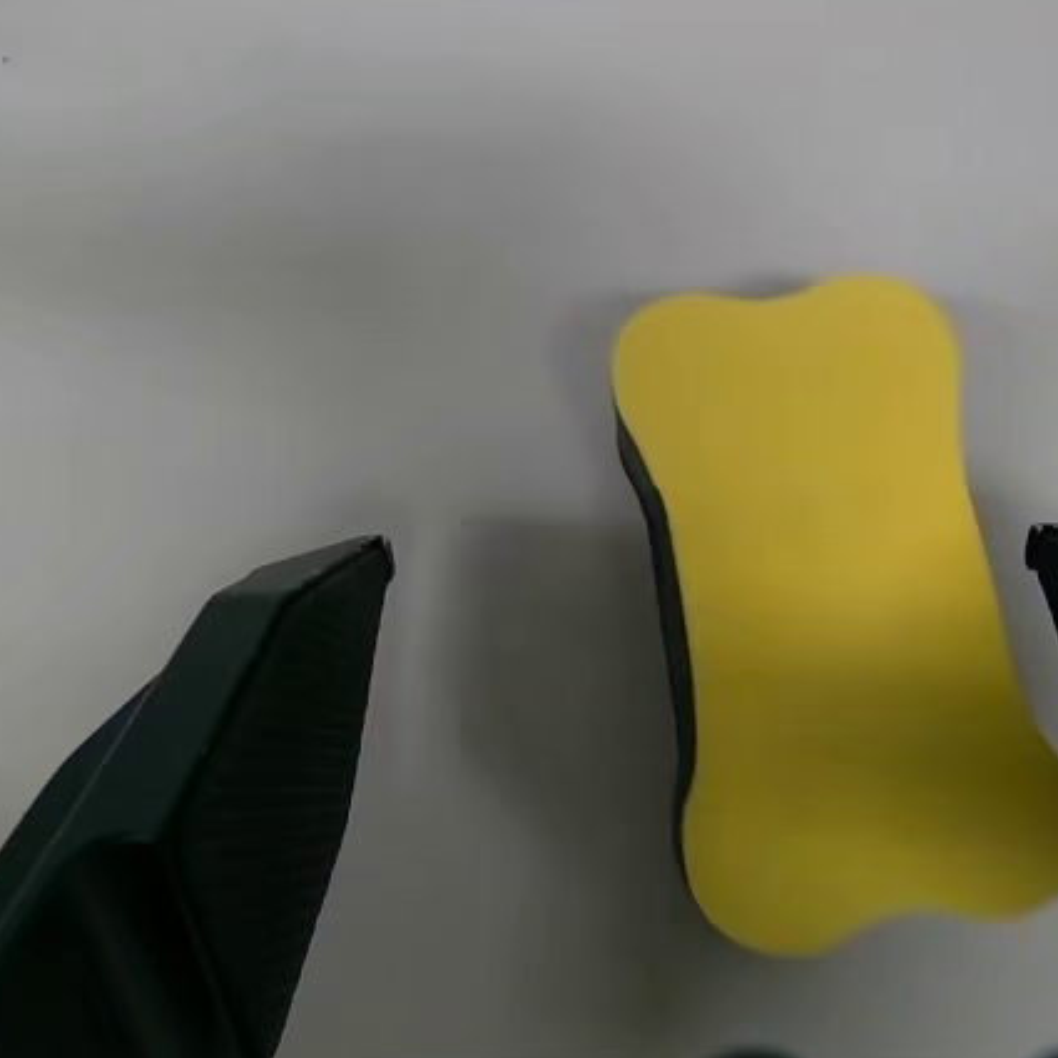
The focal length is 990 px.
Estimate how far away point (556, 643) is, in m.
0.111
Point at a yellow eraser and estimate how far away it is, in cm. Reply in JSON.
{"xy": [872, 777], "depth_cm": 9.0}
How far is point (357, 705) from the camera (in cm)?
9.0
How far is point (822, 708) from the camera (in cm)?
9.2
